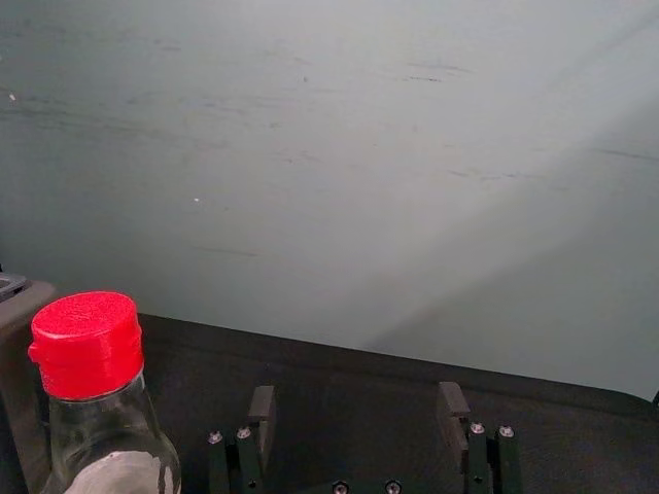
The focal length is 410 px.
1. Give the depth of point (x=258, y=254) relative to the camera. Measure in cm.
71.2 centimetres
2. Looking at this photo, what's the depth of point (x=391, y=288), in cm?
70.2 centimetres
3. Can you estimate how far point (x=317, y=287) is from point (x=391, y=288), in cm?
13.0 centimetres
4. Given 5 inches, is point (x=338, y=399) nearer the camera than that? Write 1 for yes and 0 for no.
0
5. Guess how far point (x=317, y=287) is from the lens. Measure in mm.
720 millimetres
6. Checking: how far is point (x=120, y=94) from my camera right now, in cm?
64.3 centimetres
